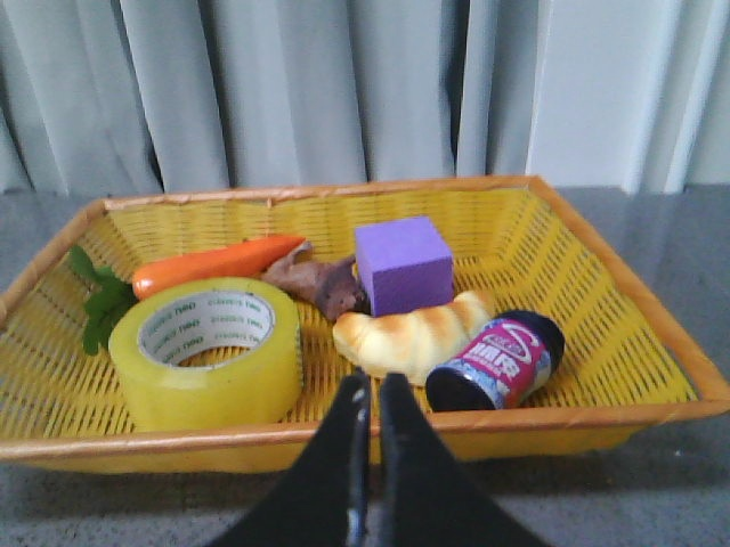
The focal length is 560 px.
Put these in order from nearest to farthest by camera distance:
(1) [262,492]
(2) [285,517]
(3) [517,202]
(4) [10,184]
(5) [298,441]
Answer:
(2) [285,517] → (5) [298,441] → (1) [262,492] → (3) [517,202] → (4) [10,184]

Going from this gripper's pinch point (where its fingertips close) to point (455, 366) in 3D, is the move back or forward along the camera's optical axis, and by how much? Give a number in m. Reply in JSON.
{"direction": "forward", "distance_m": 0.186}

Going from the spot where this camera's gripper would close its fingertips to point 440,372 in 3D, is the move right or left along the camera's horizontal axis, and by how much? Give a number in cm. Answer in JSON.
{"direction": "right", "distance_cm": 3.9}

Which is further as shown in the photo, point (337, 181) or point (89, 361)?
point (337, 181)

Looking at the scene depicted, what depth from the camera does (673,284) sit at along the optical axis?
1.539ft

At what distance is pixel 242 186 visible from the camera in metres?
0.679

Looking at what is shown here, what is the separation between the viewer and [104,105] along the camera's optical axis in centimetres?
59.5

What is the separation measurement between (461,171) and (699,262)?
264 millimetres

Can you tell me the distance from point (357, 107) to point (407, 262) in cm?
29.5

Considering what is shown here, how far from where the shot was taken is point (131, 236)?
48.9 cm

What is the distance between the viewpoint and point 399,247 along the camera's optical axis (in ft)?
1.317

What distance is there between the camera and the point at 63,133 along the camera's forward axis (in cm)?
61.4

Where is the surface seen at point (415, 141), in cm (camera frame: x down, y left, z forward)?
(-13.8, -5.3, 64.1)

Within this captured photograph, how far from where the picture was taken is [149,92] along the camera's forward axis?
1.949 feet

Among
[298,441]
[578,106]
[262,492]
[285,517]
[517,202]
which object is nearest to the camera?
[285,517]

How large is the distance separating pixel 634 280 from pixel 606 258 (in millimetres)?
31

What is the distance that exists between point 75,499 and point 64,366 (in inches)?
3.83

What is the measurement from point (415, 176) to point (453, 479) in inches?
23.84

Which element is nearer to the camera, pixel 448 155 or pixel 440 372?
pixel 440 372

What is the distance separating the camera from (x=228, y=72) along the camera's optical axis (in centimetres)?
61.2

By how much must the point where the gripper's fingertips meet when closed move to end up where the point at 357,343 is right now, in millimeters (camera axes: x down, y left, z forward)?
(22, 8, 247)

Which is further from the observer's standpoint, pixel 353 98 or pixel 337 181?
pixel 337 181

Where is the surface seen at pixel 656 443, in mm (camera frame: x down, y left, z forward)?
(104, -164, 321)

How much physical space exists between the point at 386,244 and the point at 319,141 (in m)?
0.269

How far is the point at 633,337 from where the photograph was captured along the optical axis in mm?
317

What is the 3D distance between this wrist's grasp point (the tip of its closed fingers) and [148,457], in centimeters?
18.8

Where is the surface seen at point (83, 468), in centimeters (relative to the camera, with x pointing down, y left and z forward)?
(10.3, 14.2, 28.1)
